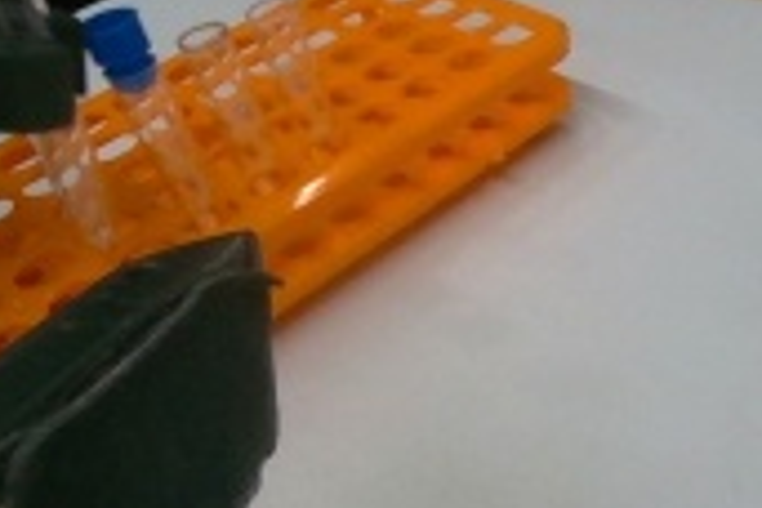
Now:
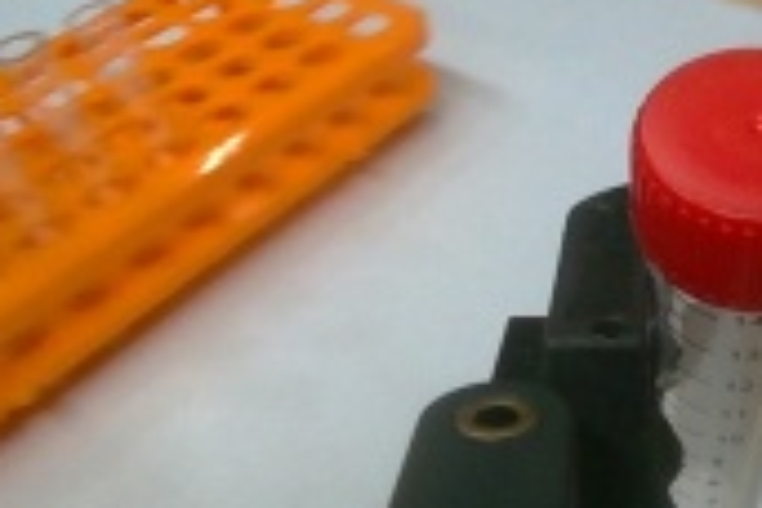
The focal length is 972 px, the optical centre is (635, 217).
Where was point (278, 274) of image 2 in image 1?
[419, 272]
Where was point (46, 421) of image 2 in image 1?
hidden
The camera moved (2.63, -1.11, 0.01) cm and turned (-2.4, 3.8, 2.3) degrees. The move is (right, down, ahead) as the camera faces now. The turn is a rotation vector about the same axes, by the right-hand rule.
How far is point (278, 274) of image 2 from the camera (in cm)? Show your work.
In image 1: (419, 272)
Lens distortion: small
Without the rotation = (419, 272) rotated by (2.4, -3.8, -2.3) degrees = (352, 242)
Disparity in x = 352 - 278 = 74 px
Pixels from centre = 352 - 635 = -283 px
Depth = (focal length * move right - pixels from centre * move ahead) / disparity = (972 * 2.63 - (-283) * 0.01) / 74 = (2556.36 - (-2.83)) / 74 = 2559.19 / 74 = 34.6 cm
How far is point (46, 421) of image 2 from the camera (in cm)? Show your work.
In image 1: hidden, so can't triangulate
Depth ≈ 30.0 cm
